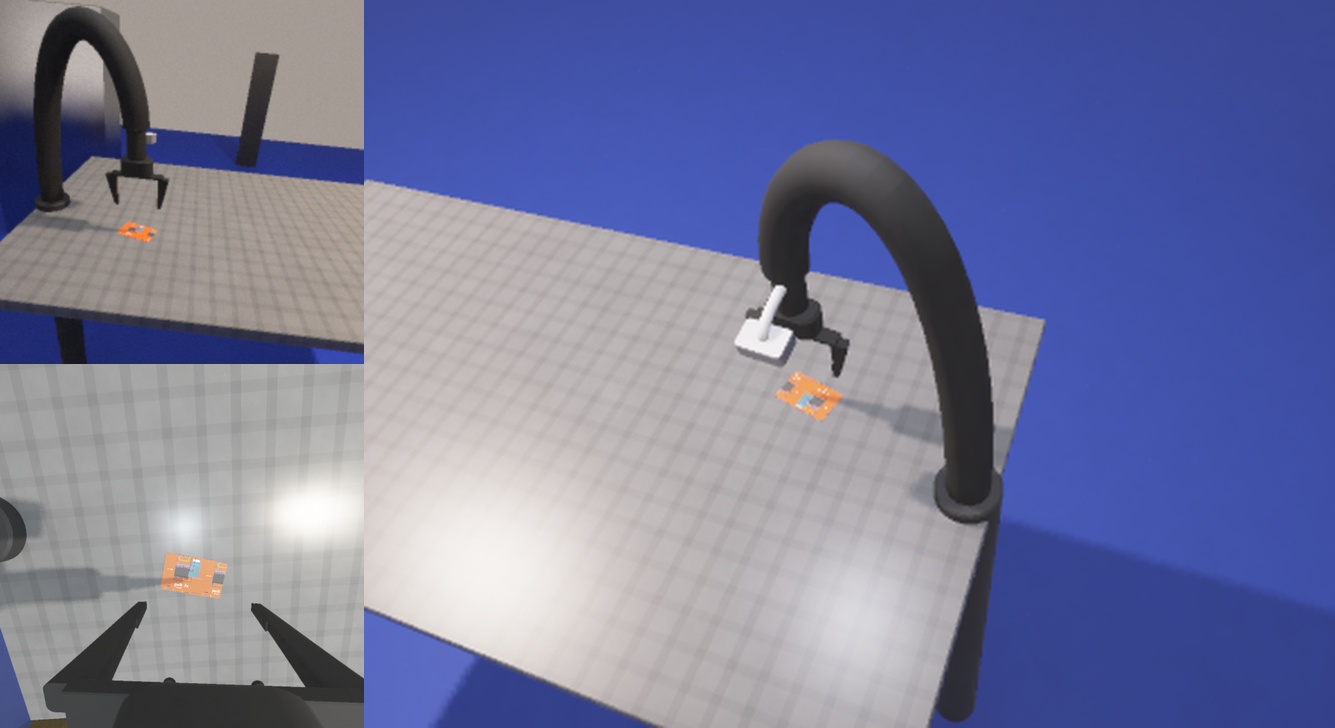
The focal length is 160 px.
### When you look at this photo, can you tell me which of the two, pixel (343, 537) or pixel (126, 364), is positioned farther away from the camera that took it?
[A] pixel (126, 364)
[B] pixel (343, 537)
B

### When you look at this photo, can you tell me which of the two, pixel (69, 495) or pixel (165, 639), is positioned farther away from the camera that took it?
[A] pixel (165, 639)
[B] pixel (69, 495)
A

### What is the depth value of pixel (111, 505)?
[A] 8 inches
[B] 6 inches
A

### I need the actual distance from the card at pixel (193, 575) to pixel (330, 403), not the on-screen one.
[A] 38 inches
[B] 16 inches
[C] 25 inches
[D] 10 inches
D

### I want to know how far pixel (165, 639) is from pixel (343, 537).
[A] 6 inches
[B] 11 inches
B

### How far away does the card at pixel (193, 575) sit from the point where this was shot?
[A] 25 inches
[B] 15 inches
[C] 9 inches
C

